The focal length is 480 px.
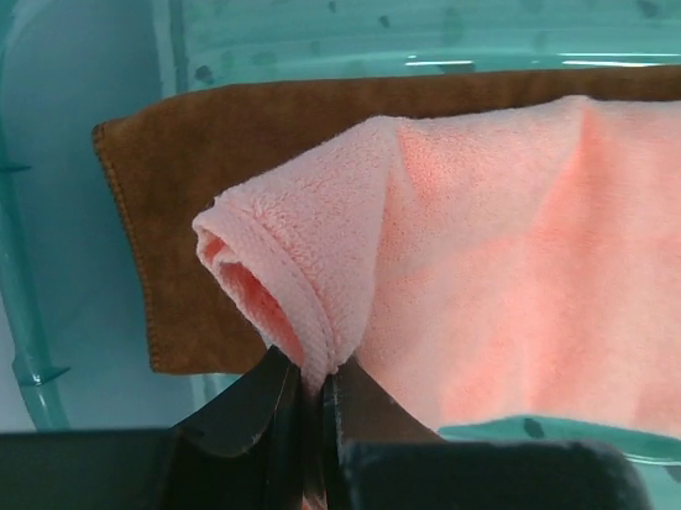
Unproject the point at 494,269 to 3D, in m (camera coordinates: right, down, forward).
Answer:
(0.055, 0.005, 0.170)

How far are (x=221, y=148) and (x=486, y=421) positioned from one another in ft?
0.54

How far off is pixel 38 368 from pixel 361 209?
0.620 feet

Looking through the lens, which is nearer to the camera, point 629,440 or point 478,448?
point 478,448

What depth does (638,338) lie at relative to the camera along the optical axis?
17.5cm

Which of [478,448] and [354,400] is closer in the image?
[478,448]

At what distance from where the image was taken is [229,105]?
22.0cm

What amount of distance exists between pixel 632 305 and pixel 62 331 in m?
0.24

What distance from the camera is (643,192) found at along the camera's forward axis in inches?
6.35

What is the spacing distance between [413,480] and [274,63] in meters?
0.23

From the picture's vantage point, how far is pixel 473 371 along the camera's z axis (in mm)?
179

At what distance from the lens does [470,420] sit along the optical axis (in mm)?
183

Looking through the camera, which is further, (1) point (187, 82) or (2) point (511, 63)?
(1) point (187, 82)

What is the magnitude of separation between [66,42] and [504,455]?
0.756 ft

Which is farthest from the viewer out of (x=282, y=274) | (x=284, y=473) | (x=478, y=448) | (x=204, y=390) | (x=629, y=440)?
(x=204, y=390)

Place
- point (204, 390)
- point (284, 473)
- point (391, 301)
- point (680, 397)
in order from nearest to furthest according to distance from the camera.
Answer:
point (284, 473), point (391, 301), point (680, 397), point (204, 390)

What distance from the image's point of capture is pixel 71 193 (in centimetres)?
22.0

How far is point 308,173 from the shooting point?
0.12 m

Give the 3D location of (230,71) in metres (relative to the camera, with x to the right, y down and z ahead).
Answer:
(-0.054, -0.091, 0.236)

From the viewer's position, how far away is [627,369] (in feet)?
0.59

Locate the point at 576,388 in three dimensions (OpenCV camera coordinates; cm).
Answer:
(9.1, 5.2, 18.4)

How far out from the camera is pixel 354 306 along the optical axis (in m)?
0.12

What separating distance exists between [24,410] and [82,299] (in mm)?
59
